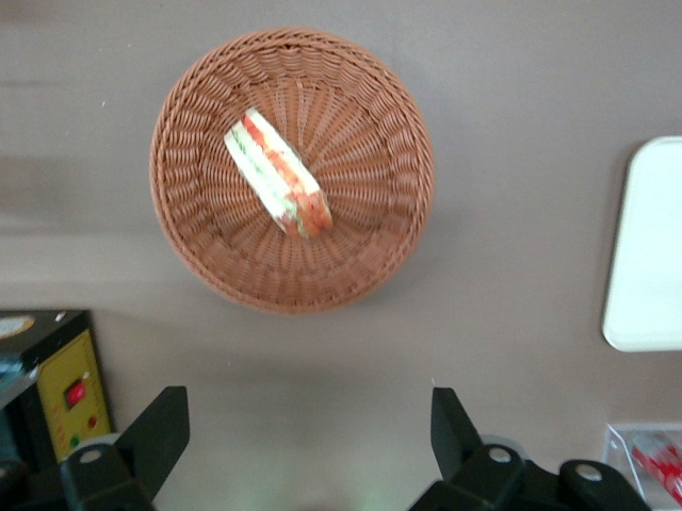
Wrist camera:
Question: Depth estimate for the round reddish-brown wicker basket at pixel (361, 254), please. A rough figure will do.
Answer: 48 cm

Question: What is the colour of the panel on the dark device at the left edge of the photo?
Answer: The panel on the device is yellow.

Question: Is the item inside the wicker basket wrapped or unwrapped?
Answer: It appears wrapped.

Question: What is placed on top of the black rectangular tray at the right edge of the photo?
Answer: The tray-like object at the right edge is white rather than black, and nothing is visible on it.

